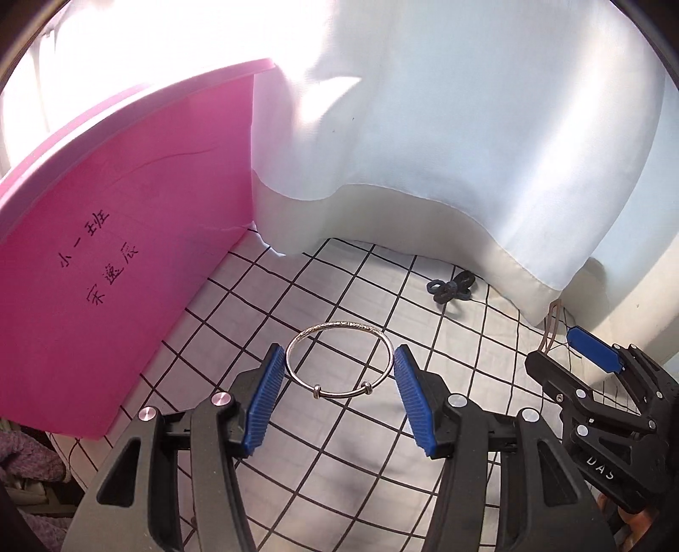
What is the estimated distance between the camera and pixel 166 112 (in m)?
0.097

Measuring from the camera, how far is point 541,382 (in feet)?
0.376

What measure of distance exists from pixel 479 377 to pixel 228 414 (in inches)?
8.42

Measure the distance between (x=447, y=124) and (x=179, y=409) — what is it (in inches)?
12.71

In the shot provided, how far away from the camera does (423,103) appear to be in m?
0.172

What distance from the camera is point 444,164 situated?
0.210m

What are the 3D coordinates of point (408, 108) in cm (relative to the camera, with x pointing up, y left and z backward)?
(14.8, -5.8, -17.8)

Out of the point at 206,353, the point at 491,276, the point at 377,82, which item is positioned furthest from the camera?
the point at 491,276

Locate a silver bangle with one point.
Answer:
(338, 332)

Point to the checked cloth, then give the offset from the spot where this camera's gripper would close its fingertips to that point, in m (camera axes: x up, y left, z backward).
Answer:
[339,467], offset (-0.097, 0.000, -0.022)

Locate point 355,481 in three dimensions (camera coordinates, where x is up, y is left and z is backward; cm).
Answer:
(-14.1, -1.1, -14.7)

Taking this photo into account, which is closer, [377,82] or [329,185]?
[377,82]

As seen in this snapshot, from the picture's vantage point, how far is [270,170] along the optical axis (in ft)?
0.684

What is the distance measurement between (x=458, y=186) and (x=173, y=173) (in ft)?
0.784

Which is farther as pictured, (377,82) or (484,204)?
(484,204)

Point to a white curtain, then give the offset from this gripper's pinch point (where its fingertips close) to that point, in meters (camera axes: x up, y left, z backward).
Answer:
(424,148), offset (0.157, -0.077, -0.074)

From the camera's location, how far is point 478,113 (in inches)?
6.32

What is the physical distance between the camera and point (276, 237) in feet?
0.821

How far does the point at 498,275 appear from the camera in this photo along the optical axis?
23.7cm

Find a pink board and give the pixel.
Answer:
(106, 276)

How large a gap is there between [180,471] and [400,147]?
1.076 feet
